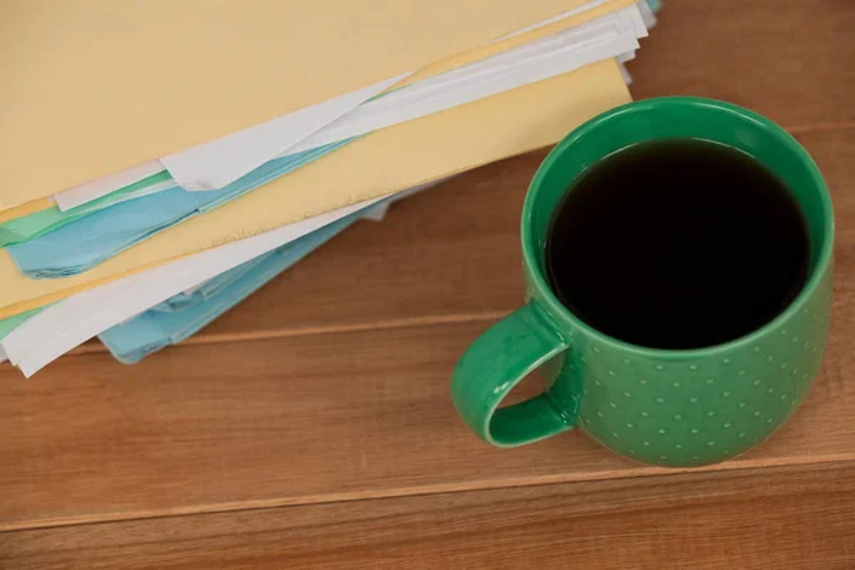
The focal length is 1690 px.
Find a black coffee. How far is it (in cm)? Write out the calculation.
Location: (677, 245)
Opposite edges: (546, 248), (805, 242)
Size in pixels = sqrt((805 - 546)^2 + (248 - 242)^2) = 259 px
Actual size ≈ 7.9 cm
Distance = focal length * actual size / size in pixels = 1690 * 7.9 / 259 = 51.5 cm
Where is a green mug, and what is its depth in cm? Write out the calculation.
Location: (646, 376)
Opposite edges: (515, 445), (802, 148)
Size in pixels = sqrt((802 - 515)^2 + (445 - 148)^2) = 413 px
Actual size ≈ 11.7 cm
Distance = focal length * actual size / size in pixels = 1690 * 11.7 / 413 = 47.9 cm
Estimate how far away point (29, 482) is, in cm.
55.6
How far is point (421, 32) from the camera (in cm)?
53.1
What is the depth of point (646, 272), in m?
0.51
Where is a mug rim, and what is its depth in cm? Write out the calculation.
Location: (643, 109)
Opposite edges: (520, 228), (831, 223)
Size in pixels = sqrt((831 - 520)^2 + (228 - 223)^2) = 311 px
Actual size ≈ 8.8 cm
Distance = focal length * actual size / size in pixels = 1690 * 8.8 / 311 = 47.8 cm
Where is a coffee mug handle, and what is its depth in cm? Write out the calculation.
Location: (503, 375)
Opposite edges: (500, 446), (520, 308)
Size in pixels = sqrt((520 - 500)^2 + (446 - 308)^2) = 139 px
Actual size ≈ 3.9 cm
Distance = focal length * actual size / size in pixels = 1690 * 3.9 / 139 = 47.4 cm
